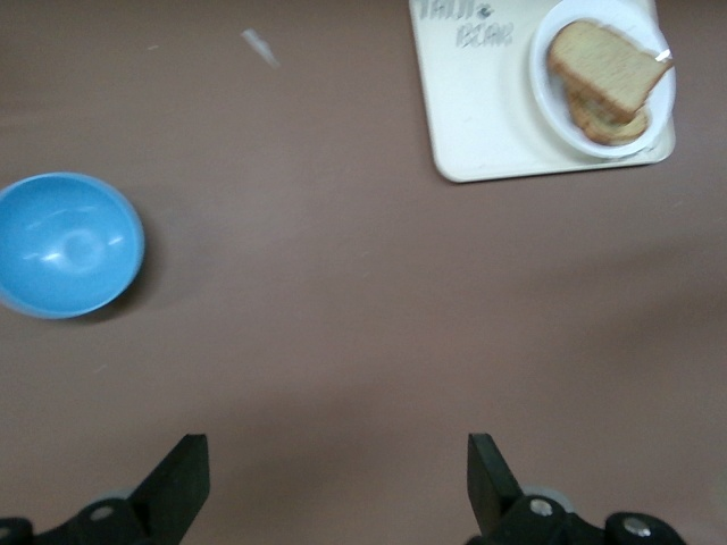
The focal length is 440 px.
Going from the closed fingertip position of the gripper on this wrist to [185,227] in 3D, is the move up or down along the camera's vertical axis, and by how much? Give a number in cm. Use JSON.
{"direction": "up", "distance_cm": 11.7}

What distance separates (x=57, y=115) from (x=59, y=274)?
0.168 m

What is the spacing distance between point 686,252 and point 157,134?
2.419 feet

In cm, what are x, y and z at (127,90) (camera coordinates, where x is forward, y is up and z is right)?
(47.2, 20.3, -25.9)

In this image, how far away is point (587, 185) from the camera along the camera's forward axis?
2.015 ft

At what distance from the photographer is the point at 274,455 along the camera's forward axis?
1.620 feet

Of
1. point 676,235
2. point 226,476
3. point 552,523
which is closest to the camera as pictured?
point 552,523

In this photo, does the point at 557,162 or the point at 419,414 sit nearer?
the point at 419,414

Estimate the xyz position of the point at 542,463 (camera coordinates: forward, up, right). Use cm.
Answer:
(57.6, -24.6, 23.1)

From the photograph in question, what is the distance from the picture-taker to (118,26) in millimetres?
472

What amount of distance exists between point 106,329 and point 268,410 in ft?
0.629

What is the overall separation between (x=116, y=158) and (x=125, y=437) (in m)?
0.296

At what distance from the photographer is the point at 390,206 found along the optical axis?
0.541 meters

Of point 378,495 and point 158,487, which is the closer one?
point 158,487

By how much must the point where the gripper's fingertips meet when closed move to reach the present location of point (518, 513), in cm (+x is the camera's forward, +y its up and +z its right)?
(-6.2, 0.7, 4.6)

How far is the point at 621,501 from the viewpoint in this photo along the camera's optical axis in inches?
23.79

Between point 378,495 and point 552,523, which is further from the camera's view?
point 378,495

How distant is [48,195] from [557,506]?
0.491 metres

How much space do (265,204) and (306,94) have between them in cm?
14.2

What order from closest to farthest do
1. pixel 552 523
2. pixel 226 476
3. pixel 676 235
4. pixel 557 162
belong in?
pixel 552 523 → pixel 226 476 → pixel 557 162 → pixel 676 235

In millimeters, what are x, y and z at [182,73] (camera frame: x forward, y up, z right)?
(487, 228, -206)

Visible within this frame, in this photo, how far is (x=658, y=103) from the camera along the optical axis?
24.48 inches

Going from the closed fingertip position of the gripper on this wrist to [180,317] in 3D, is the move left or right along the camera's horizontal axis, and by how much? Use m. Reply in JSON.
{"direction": "left", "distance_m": 0.192}

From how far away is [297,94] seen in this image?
0.518 metres

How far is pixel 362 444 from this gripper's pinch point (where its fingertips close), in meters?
0.380

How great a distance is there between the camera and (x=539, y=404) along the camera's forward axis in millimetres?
579

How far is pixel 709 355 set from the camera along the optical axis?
2.145ft
